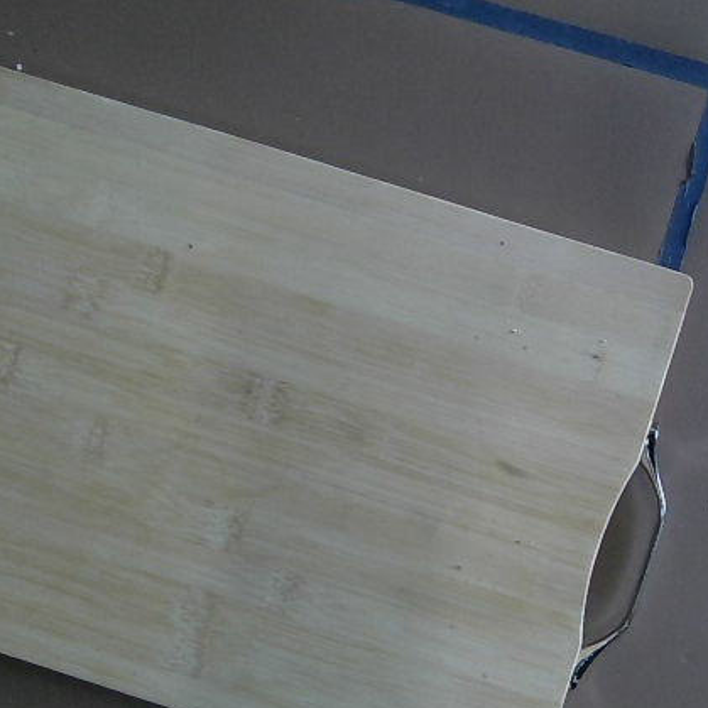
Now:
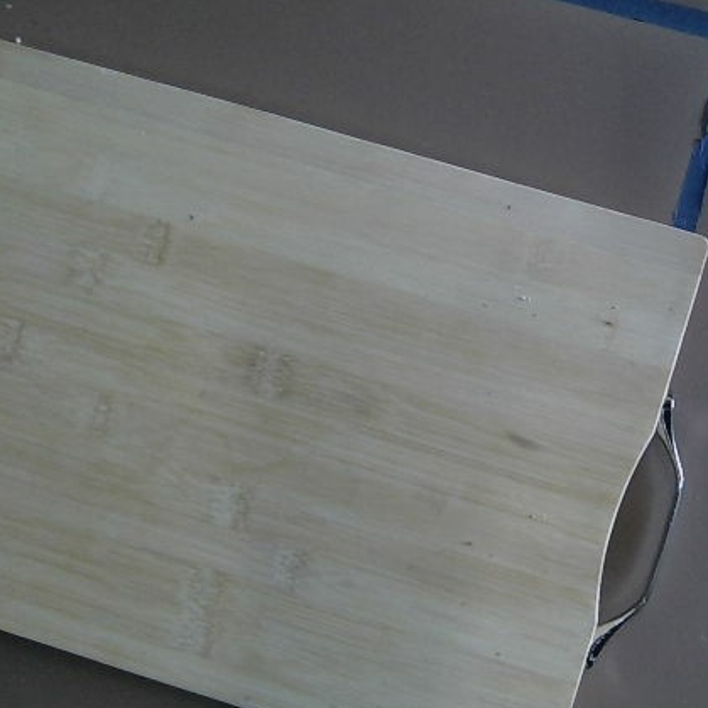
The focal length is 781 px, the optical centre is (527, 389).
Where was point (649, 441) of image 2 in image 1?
[634, 470]
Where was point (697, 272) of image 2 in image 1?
[681, 309]
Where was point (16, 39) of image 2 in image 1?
[16, 66]
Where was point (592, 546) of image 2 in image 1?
[577, 571]
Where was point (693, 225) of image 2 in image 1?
[678, 263]
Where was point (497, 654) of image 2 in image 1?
[484, 676]
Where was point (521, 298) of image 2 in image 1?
[512, 330]
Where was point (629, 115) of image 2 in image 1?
[618, 157]
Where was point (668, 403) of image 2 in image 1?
[652, 433]
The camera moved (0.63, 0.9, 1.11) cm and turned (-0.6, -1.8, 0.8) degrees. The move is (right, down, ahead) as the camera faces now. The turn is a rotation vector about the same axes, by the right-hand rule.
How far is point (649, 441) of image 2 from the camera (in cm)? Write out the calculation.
Match in image 1: (634, 470)
Lens distortion: small
With the camera's turn undone = (634, 470) rotated by (0.6, 1.8, -0.8) degrees = (660, 460)
Disparity in y = 460 - 441 = 19 px
Pixels from centre = 460 - 389 = 71 px
Depth = (focal length · move down - pixels from centre · move ahead) / disparity = (781 · 0.9 - 71 · 1.11) / 19 = (702.9 - 78.81) / 19 = 624.09 / 19 = 32.8 cm
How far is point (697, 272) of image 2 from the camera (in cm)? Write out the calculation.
Match in image 1: (681, 309)
Lens distortion: small
With the camera's turn undone = (681, 309) rotated by (0.6, 1.8, -0.8) degrees = (706, 298)
Disparity in y = 298 - 272 = 26 px
Pixels from centre = 298 - 389 = -91 px
Depth = (focal length · move down - pixels from centre · move ahead) / disparity = (781 · 0.9 - (-91) · 1.11) / 26 = (702.9 - (-101.01)) / 26 = 803.91 / 26 = 30.9 cm
